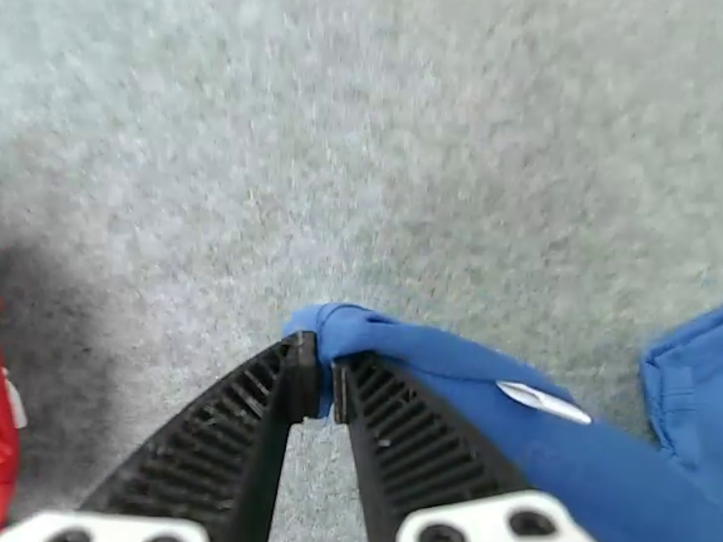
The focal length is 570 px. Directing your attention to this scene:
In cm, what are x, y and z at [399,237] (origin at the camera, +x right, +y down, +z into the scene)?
(1.7, -1.5, 25.2)

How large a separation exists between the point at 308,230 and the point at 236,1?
11.1 cm

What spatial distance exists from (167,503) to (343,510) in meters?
0.169

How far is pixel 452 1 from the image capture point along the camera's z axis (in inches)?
10.62

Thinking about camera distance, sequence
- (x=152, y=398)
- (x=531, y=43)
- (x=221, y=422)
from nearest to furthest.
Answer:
(x=221, y=422)
(x=152, y=398)
(x=531, y=43)

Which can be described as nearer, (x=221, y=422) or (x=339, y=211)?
(x=221, y=422)

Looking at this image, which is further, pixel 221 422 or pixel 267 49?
pixel 267 49

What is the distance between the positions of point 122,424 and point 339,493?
92mm

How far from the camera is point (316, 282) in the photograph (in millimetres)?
245

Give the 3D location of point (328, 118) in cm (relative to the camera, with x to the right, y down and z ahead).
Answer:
(-1.5, -6.9, 25.6)

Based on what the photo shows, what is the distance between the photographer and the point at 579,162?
26.5cm

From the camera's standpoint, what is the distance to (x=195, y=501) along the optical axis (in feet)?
0.266

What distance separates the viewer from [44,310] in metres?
0.233

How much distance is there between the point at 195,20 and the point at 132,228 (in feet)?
0.325

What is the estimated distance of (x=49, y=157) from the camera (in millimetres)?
241

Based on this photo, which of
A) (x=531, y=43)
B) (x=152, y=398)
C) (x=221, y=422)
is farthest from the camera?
(x=531, y=43)

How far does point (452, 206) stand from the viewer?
25.6cm

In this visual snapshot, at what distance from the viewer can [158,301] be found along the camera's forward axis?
238 mm

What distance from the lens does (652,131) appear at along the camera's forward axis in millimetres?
271

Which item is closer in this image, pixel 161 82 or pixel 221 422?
pixel 221 422

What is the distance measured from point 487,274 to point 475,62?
10.0cm

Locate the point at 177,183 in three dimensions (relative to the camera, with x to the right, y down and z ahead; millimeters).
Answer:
(-80, -38, 245)

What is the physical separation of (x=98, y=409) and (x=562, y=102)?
244 millimetres
